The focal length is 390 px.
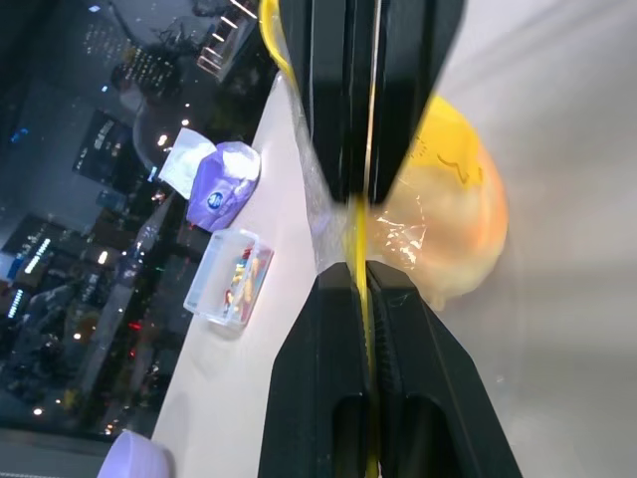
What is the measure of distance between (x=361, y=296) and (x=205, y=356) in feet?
1.320

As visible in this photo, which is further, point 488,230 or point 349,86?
point 488,230

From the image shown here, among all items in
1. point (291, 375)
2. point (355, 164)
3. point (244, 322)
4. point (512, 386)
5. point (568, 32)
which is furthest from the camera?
point (244, 322)

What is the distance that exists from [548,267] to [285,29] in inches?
5.66

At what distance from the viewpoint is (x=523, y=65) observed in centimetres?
22.5

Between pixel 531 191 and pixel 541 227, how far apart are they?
21mm

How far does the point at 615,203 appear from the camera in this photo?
152 mm

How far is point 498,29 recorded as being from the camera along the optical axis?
254 mm

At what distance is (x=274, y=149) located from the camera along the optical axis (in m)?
0.543

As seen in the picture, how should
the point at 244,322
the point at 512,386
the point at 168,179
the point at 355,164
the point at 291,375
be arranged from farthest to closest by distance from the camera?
the point at 168,179
the point at 244,322
the point at 512,386
the point at 355,164
the point at 291,375

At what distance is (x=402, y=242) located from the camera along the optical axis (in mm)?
152

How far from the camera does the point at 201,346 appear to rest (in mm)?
461

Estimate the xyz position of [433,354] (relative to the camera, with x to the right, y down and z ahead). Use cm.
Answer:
(1.9, 1.8, 6.4)

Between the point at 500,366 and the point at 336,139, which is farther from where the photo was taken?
the point at 500,366

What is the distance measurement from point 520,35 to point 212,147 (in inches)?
15.87

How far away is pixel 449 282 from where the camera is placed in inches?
6.14

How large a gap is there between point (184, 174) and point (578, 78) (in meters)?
0.494

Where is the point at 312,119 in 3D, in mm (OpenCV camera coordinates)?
(-1, -23, 74)

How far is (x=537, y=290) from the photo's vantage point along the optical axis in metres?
0.163

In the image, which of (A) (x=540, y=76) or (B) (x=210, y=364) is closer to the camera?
(A) (x=540, y=76)

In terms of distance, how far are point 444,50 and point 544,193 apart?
13.6cm

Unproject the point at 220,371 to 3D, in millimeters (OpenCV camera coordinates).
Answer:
(-98, 130, 389)

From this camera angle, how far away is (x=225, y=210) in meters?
0.548
